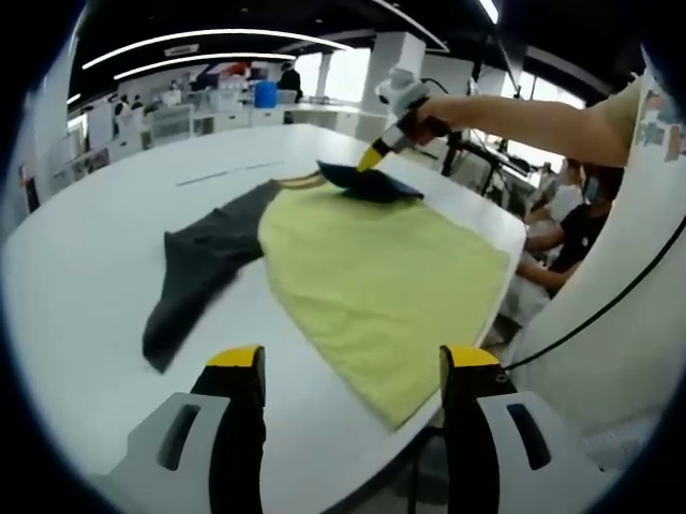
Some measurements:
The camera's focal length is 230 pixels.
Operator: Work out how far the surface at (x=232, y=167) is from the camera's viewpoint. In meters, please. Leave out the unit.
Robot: 0.480
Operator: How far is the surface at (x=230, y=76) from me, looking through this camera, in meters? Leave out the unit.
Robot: 3.817
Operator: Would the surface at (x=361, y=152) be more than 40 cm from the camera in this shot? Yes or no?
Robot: Yes.
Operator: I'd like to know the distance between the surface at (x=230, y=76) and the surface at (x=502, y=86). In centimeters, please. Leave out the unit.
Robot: 614.2
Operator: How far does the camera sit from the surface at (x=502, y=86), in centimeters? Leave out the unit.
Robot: 268.1
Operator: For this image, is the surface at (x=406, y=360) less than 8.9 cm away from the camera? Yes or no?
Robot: No.
